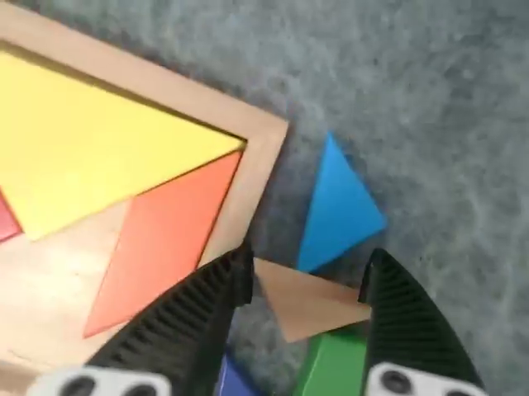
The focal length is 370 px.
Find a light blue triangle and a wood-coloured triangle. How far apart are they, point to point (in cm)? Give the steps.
Light blue triangle: pixel (338, 206), depth ≈ 11.8 cm
Wood-coloured triangle: pixel (310, 300), depth ≈ 11.9 cm
Difference across the image ≈ 3.1 cm
Depth difference = 11.9 - 11.8 = 0.1 cm
Total distance = sqrt(difference across the image^2 + depth difference^2) = sqrt(3.1^2 + 0.1^2) = 3.1 cm
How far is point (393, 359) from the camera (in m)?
0.080
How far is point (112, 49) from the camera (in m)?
0.108
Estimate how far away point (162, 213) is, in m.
0.114
